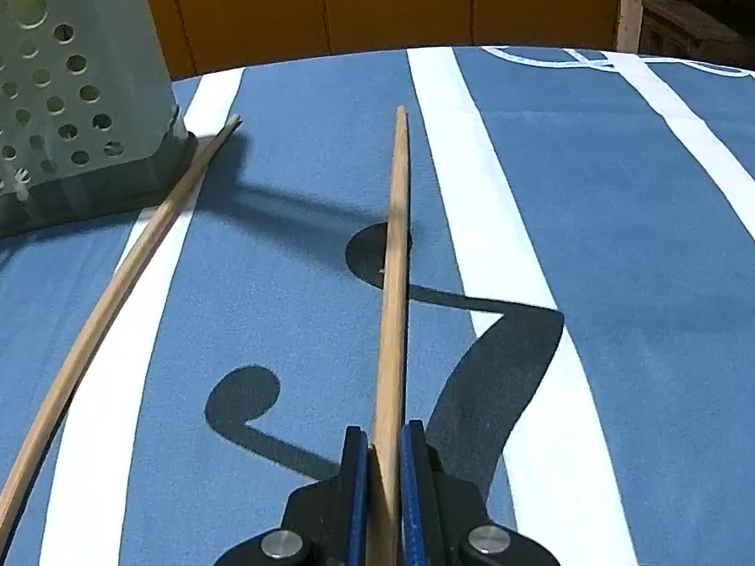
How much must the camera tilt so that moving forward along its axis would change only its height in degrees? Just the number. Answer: 44
